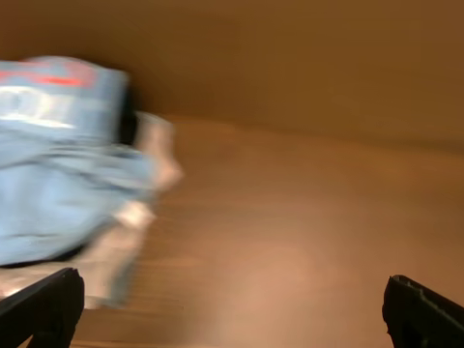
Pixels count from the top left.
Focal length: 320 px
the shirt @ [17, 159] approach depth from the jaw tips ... 27 centimetres
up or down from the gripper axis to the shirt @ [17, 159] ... down
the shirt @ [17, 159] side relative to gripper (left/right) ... left
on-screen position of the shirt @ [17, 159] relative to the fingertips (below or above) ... above
